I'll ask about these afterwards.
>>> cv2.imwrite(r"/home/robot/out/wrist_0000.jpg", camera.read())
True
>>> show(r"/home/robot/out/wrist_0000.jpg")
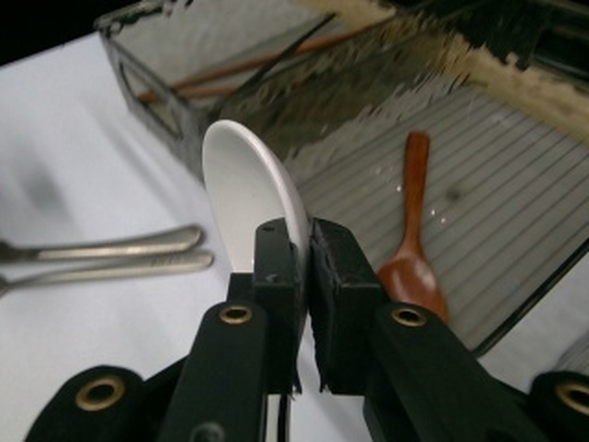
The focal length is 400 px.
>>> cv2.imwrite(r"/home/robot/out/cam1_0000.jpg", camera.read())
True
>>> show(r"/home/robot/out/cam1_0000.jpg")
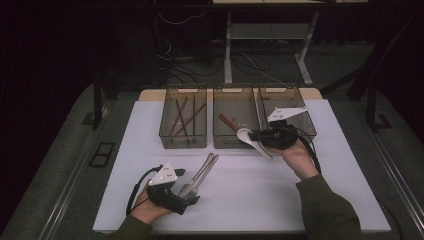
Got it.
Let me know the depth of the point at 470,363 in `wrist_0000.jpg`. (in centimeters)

6.1 cm

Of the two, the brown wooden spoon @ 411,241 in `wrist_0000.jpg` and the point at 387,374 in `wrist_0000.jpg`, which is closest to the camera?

the point at 387,374 in `wrist_0000.jpg`

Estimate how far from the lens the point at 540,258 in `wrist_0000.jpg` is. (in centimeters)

24.7 cm

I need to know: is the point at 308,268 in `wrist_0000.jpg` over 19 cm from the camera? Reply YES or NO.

NO

